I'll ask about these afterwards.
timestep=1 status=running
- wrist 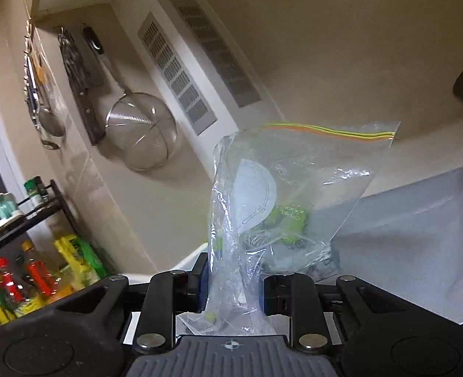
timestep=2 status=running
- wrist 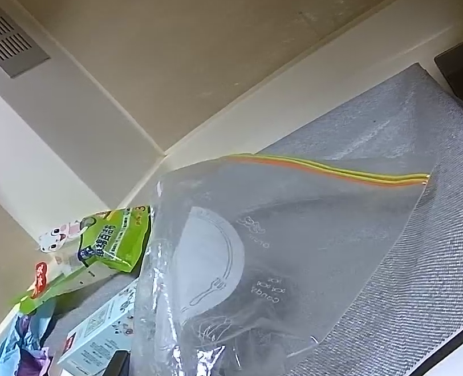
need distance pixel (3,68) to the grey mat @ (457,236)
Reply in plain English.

The grey mat @ (457,236) lies at a distance from pixel (3,68) of about 50.4 cm.

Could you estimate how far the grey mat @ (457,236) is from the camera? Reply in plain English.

The grey mat @ (457,236) is at a depth of 14.7 cm.

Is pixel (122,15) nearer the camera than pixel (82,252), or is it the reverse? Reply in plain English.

Between pixel (122,15) and pixel (82,252), the one closer to the camera is pixel (82,252).

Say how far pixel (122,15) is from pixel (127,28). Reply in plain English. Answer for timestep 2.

The distance of pixel (122,15) from pixel (127,28) is about 1.9 cm.

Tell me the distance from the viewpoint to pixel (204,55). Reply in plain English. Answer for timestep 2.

Pixel (204,55) lies at roughly 50.6 cm from the camera.

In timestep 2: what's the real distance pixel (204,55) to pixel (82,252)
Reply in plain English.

Pixel (82,252) lies at a distance from pixel (204,55) of about 27.7 cm.

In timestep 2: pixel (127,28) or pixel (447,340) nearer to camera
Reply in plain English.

Of the two, pixel (127,28) and pixel (447,340), the one nearest the camera is pixel (447,340).

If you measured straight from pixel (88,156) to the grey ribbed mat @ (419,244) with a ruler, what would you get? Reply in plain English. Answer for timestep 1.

The distance from pixel (88,156) to the grey ribbed mat @ (419,244) is 55.9 cm.

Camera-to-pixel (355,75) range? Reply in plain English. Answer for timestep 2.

Pixel (355,75) is at a depth of 44.6 cm.

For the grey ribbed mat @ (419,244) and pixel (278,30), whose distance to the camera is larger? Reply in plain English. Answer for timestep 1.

Of the grey ribbed mat @ (419,244) and pixel (278,30), the one with the larger depth is pixel (278,30).

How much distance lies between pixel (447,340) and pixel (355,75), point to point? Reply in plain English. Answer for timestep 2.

distance from pixel (447,340) to pixel (355,75) is roughly 37.3 cm

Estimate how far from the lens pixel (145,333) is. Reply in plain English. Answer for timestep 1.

From where the picture was taken, pixel (145,333) is about 5.9 cm away.

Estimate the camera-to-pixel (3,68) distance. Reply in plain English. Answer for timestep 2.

Pixel (3,68) is at a depth of 45.8 cm.

